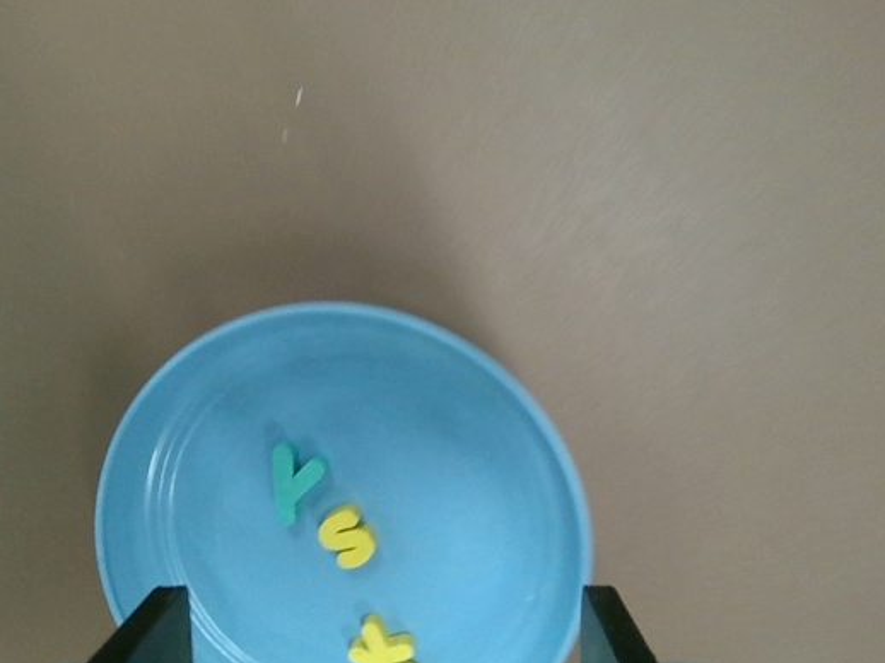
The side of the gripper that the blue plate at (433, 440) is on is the right.
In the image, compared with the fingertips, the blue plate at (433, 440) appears higher.
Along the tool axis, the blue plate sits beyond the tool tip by 4 in.
